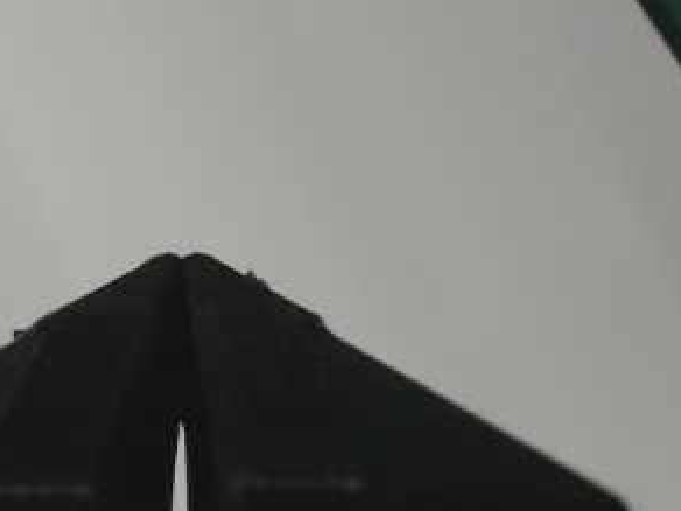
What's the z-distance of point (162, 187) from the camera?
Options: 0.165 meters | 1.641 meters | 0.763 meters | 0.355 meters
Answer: 0.355 meters
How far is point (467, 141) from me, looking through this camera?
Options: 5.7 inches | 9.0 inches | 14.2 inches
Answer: 14.2 inches
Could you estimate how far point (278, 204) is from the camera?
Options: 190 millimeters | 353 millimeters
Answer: 353 millimeters
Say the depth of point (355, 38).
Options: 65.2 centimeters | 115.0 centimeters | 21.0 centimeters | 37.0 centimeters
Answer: 37.0 centimeters
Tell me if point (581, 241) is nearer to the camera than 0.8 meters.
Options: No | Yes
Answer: Yes
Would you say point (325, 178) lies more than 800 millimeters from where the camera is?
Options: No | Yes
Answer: No
